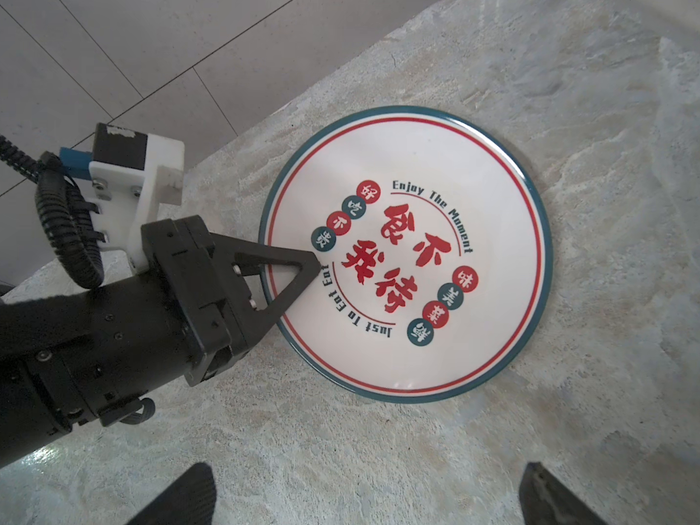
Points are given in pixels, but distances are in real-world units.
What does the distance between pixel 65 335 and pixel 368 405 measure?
168 mm

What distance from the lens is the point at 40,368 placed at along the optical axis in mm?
134

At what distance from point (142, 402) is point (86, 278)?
2.70 inches

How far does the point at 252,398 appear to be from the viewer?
0.797 ft

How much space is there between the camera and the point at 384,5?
16.79 inches

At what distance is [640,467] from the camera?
17.1 cm

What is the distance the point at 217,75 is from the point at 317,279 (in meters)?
0.274

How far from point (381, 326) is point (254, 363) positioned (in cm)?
10.4

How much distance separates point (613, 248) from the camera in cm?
22.6

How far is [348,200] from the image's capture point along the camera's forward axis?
268 mm

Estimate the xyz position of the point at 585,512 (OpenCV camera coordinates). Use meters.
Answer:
(0.052, 0.051, 0.066)

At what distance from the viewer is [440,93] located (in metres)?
0.327

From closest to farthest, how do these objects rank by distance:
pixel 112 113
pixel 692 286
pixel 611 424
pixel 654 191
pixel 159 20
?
pixel 611 424 < pixel 692 286 < pixel 654 191 < pixel 159 20 < pixel 112 113

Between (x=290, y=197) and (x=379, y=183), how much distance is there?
71 mm

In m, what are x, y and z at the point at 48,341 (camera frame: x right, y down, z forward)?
(-0.122, 0.030, 0.134)

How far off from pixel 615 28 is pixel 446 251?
0.257 m

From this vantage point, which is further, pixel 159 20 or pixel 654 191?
pixel 159 20

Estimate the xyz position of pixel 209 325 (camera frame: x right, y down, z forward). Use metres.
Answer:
(-0.064, 0.027, 0.149)

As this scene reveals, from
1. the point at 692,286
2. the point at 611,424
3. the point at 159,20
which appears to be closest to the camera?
the point at 611,424

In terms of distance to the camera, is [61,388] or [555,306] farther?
[555,306]

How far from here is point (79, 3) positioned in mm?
304

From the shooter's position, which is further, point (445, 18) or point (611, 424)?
point (445, 18)

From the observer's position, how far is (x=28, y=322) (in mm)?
134
